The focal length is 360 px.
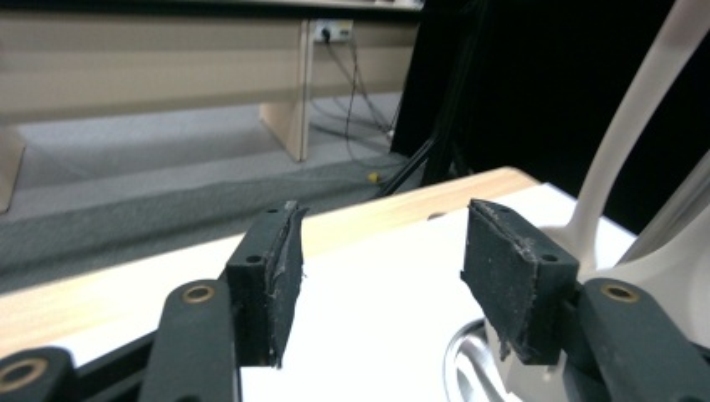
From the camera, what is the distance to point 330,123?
7.178 ft

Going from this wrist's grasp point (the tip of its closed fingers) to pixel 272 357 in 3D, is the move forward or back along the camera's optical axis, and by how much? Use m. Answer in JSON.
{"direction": "back", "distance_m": 0.037}

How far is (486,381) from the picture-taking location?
308 mm

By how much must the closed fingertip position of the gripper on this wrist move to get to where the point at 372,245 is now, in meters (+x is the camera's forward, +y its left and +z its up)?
(0.319, -0.012, -0.045)

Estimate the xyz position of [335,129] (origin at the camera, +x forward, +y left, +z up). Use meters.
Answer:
(2.131, 0.111, 0.418)

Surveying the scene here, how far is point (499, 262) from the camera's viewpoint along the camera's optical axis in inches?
3.38

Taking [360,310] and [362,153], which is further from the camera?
[362,153]

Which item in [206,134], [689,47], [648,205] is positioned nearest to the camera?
[689,47]

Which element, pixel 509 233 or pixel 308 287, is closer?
pixel 509 233

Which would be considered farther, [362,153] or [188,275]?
[362,153]

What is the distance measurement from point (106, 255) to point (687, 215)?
1424 mm

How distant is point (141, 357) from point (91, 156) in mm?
1927

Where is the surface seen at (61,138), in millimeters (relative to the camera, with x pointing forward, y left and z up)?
(1673, 1363, 293)

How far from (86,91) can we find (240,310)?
1.496 m

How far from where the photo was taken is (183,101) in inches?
54.77

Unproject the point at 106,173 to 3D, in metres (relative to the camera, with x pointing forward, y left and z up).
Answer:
(1.534, 1.056, 0.119)

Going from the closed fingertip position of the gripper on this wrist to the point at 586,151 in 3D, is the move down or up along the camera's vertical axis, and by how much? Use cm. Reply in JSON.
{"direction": "up", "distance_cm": 16.5}

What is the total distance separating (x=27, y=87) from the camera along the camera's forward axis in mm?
1135

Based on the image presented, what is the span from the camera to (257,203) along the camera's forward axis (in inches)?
59.01

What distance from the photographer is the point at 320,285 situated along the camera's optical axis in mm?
371

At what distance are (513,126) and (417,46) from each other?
1.509ft

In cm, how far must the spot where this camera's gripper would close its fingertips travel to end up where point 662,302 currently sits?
13.8

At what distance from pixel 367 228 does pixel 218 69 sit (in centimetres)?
117.9

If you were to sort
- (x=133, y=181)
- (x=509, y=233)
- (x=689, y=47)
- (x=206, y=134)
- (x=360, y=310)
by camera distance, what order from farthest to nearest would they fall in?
1. (x=206, y=134)
2. (x=133, y=181)
3. (x=360, y=310)
4. (x=689, y=47)
5. (x=509, y=233)

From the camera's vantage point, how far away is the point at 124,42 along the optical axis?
3.911ft

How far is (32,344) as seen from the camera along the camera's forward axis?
293mm

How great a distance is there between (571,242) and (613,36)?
1122 mm
